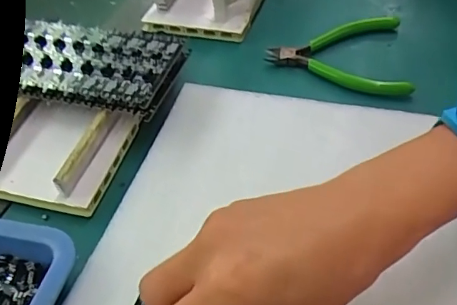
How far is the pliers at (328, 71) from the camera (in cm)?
38.8
